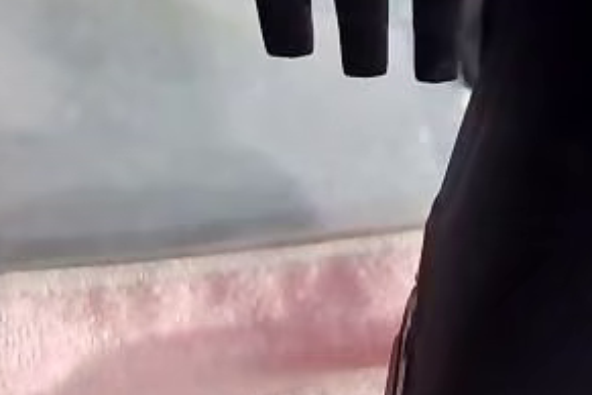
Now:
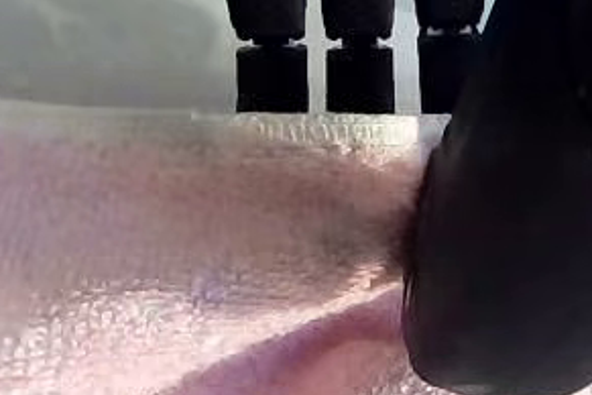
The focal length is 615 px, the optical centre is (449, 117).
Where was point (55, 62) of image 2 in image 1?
[111, 76]
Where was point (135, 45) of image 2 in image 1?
[168, 60]
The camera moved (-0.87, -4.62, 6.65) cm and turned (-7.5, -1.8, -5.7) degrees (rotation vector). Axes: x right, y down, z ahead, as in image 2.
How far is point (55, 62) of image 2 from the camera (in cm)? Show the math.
Same point in image 1: (111, 76)
Lens distortion: small
With the camera's turn undone = (111, 76) rotated by (7.5, 1.8, 5.7) degrees = (139, -37)
Shift in y = -37 - 62 = -99 px
Pixels from centre = -37 - 117 = -154 px
Depth = (focal length * move down - pixels from centre * move ahead) / shift = (615 * (-4.62) - (-154) * 6.65) / (-99) = (-2841.3 - (-1024.1)) / (-99) = -1817.2 / (-99) = 18.4 cm
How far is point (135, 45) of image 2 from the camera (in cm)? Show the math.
Same point in image 1: (168, 60)
Lens distortion: small
With the camera's turn undone = (168, 60) rotated by (7.5, 1.8, 5.7) degrees = (196, -48)
Shift in y = -48 - 45 = -93 px
Pixels from centre = -48 - 117 = -165 px
Depth = (focal length * move down - pixels from centre * move ahead) / shift = (615 * (-4.62) - (-165) * 6.65) / (-93) = (-2841.3 - (-1097.25)) / (-93) = -1744.05 / (-93) = 18.8 cm
